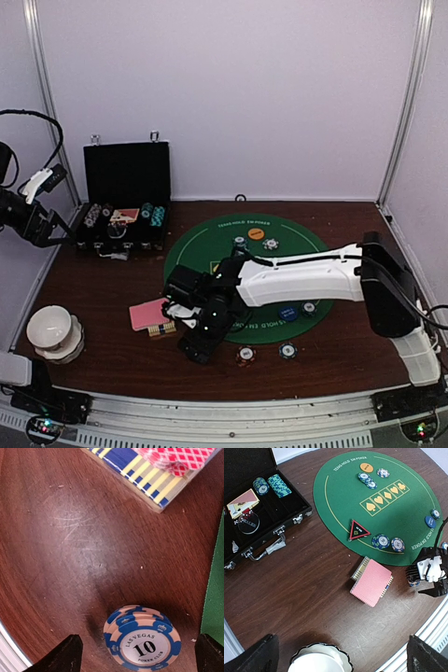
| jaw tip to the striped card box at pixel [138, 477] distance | 4 inches |
